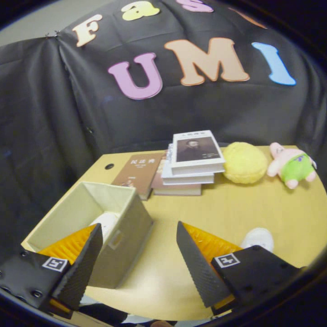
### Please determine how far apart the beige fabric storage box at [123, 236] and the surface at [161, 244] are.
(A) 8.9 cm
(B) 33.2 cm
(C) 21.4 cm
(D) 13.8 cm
D

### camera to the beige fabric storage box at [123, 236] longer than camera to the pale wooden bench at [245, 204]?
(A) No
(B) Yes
A

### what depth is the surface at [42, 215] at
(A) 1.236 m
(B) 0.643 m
B

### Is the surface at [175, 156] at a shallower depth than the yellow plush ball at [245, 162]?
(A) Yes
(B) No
B

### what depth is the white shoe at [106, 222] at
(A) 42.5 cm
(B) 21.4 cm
A

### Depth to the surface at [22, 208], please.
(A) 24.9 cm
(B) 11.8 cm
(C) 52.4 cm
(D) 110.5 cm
C

